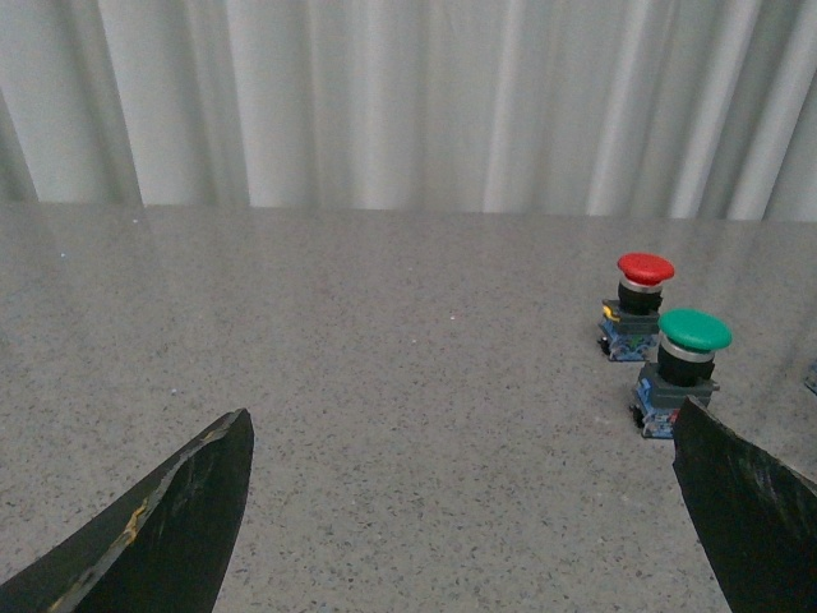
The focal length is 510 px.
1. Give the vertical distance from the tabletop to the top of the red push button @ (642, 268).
76 mm
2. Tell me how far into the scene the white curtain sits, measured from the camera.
614 mm
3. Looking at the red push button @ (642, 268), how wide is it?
36 mm
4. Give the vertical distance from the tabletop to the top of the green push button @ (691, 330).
74 mm
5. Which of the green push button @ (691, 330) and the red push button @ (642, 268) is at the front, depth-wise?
the green push button
